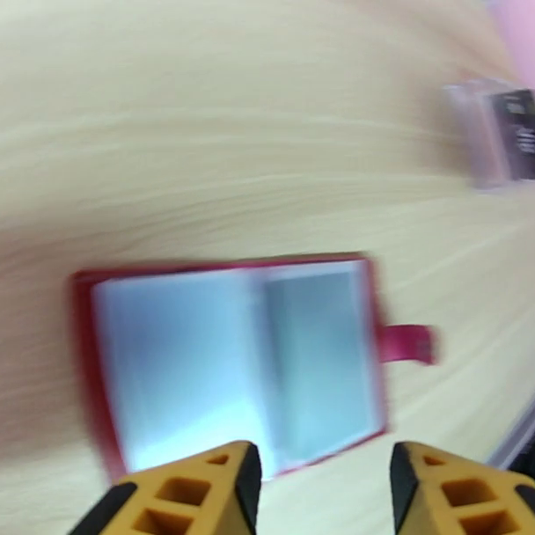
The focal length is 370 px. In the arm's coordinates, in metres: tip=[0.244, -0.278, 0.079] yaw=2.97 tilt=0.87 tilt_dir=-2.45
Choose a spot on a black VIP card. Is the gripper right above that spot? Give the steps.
Black VIP card: at (519, 123)
Where the gripper would land: (225, 410)
Gap right in the image ≈ 0.255 m
Gap up in the image ≈ 0.220 m
Image right, in the arm's axes = (cos(yaw), sin(yaw)) = (cos(2.97), sin(2.97)) = (-0.985, 0.171)
Image up, in the arm's axes = (-sin(yaw), cos(yaw)) = (-0.171, -0.985)
Move = gap right · image right + gap up · image up = 0.255 · (-0.985, 0.171) + 0.220 · (-0.171, -0.985) = (-0.289, -0.173) m
New position = tip + move = (0.244, -0.278) + (-0.289, -0.173) = (-0.045, -0.451) m
Length of the move = √((-0.289)² + (-0.173)²) = 0.337 m
Lined up (within 0.02 m)? 0.337 ≥ 0.02, so no
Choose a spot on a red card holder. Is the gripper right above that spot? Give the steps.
Red card holder: at (399, 342)
Where the gripper would land: (225, 410)
Gap right in the image ≈ 0.102 m
Gap up in the image ≈ 0.026 m
Image right, in the arm's axes = (cos(yaw), sin(yaw)) = (cos(2.97), sin(2.97)) = (-0.985, 0.171)
Image up, in the arm's axes = (-sin(yaw), cos(yaw)) = (-0.171, -0.985)
Move = gap right · image right + gap up · image up = 0.102 · (-0.985, 0.171) + 0.026 · (-0.171, -0.985) = (-0.105, -0.008) m
New position = tip + move = (0.244, -0.278) + (-0.105, -0.008) = (0.139, -0.286) m
Length of the move = √((-0.105)² + (-0.008)²) = 0.105 m
Lined up (within 0.02 m)? 0.105 ≥ 0.02, so no
